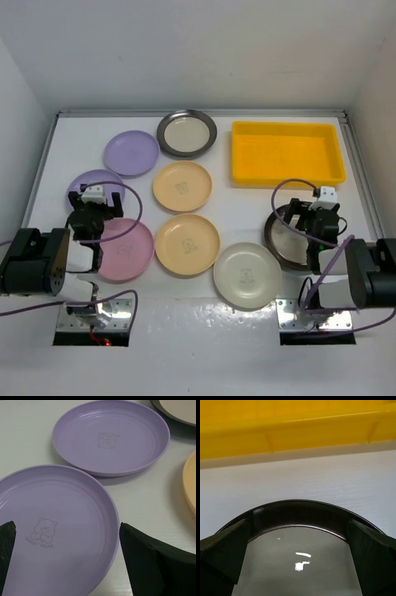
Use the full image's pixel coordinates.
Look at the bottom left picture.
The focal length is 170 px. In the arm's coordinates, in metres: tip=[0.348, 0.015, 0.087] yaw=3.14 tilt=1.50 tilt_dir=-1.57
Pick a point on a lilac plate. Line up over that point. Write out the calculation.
Lilac plate: pixel (43, 502)
Spot straight below the gripper: (76, 558)
Gap right in the image: about -0.048 m
Gap up in the image: about 0.087 m
Image right, in the arm's axes = (cos(yaw), sin(yaw)) = (cos(3.14), sin(3.14)) = (-1.000, 0.002)
Image up, in the arm's axes = (-sin(yaw), cos(yaw)) = (-0.002, -1.000)
Move = gap right * image right + gap up * image up = -0.048 * (-1.000, 0.002) + 0.087 * (-0.002, -1.000) = (0.048, -0.087) m
Goal = tip + move = (0.348, 0.015) + (0.048, -0.087) = (0.396, -0.072) m
Distance to move = sqrt(0.048^2 + (-0.087)^2) = 0.099 m
Lined up already (within 0.02 m)? 0.099 >= 0.02, so no
